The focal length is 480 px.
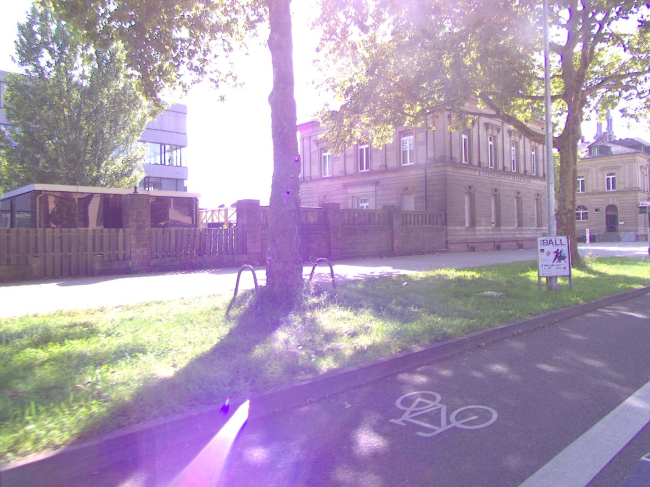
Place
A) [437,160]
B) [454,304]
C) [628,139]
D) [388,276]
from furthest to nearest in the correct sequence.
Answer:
[628,139]
[437,160]
[388,276]
[454,304]

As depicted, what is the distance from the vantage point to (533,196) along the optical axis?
3720cm

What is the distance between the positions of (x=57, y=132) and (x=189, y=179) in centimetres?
2636

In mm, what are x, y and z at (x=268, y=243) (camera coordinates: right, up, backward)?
(-1031, -5, -8614)

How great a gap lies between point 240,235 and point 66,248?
251 inches

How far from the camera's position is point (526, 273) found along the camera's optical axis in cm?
1516

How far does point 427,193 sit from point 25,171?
22.9 meters

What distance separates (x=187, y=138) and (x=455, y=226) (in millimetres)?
35613

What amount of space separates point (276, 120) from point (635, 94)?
2162 cm

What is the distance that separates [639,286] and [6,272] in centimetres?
1597

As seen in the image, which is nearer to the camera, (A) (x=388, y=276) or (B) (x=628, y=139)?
(A) (x=388, y=276)

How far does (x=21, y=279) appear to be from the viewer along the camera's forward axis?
497 inches

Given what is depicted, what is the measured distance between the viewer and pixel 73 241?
1370 cm

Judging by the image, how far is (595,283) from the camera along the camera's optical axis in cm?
1229

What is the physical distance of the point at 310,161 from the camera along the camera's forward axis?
37.0 meters

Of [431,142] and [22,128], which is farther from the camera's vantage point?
[431,142]

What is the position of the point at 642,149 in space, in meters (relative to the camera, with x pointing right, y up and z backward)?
(36.72, 10.60, -59.35)

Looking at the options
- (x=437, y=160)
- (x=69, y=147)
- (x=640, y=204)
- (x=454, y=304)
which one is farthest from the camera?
(x=640, y=204)

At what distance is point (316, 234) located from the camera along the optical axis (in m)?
21.1

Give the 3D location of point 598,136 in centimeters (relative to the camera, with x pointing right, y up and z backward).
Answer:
(3627, 1388, -6743)

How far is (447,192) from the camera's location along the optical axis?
1138 inches

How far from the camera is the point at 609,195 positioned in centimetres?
6218

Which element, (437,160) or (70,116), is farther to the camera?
(437,160)
